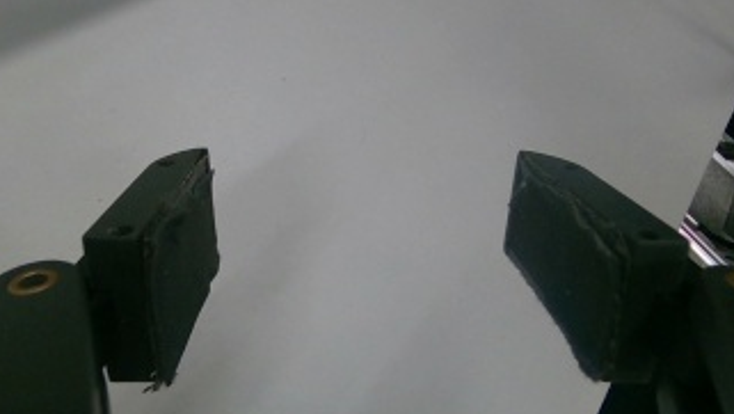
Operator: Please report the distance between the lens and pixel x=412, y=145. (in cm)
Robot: 20.6 centimetres.
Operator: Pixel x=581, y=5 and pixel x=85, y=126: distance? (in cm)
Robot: I'd say 28.9 centimetres.
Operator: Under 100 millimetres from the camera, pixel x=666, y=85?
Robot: Nope
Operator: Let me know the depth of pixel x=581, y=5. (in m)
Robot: Approximately 0.310 metres.
